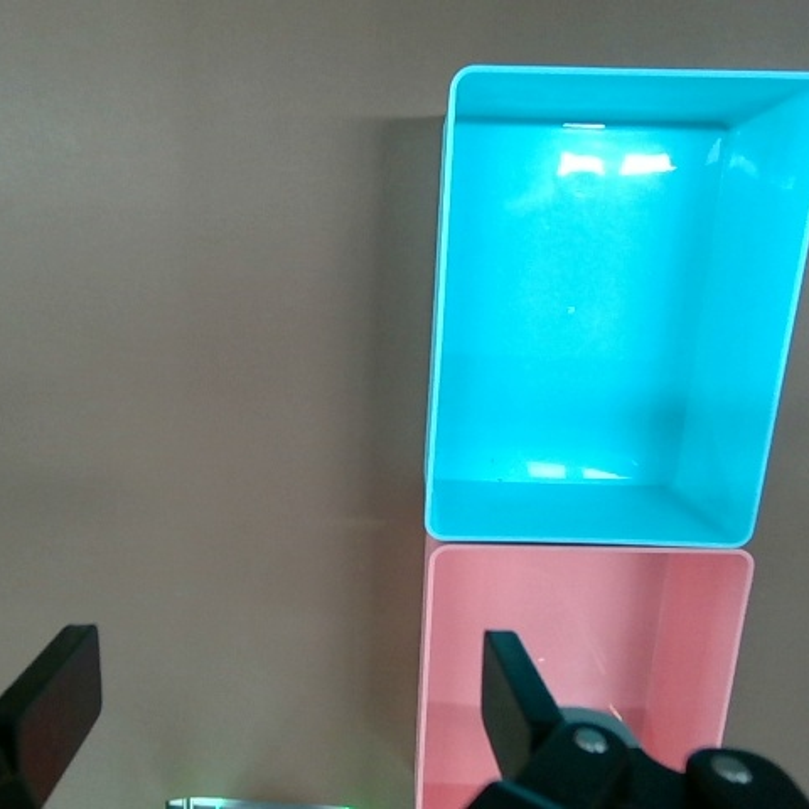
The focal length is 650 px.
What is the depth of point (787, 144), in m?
0.44
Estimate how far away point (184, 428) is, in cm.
56.8
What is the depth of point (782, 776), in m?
0.10
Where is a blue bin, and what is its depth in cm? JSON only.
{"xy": [629, 209], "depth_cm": 51.7}
